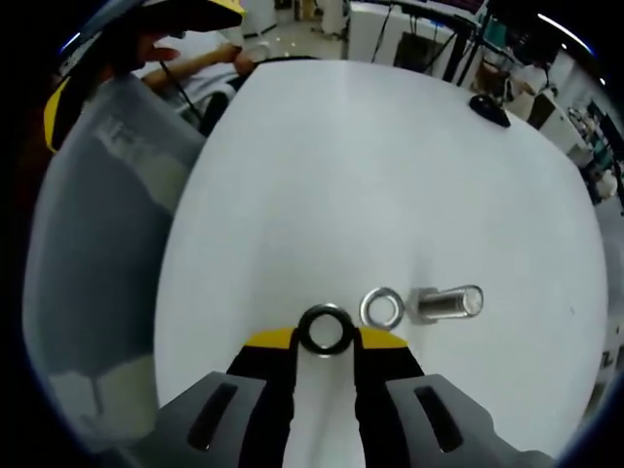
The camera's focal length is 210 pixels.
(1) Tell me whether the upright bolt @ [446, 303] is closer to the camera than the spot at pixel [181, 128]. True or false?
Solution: True.
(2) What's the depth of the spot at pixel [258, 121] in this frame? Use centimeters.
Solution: About 22.6 cm.
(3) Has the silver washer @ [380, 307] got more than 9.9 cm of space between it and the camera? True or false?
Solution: True.
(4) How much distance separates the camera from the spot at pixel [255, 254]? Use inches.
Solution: About 6.5 in.
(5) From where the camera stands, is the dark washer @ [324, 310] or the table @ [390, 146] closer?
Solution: The dark washer.
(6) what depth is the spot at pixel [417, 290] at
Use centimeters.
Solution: About 15.0 cm.
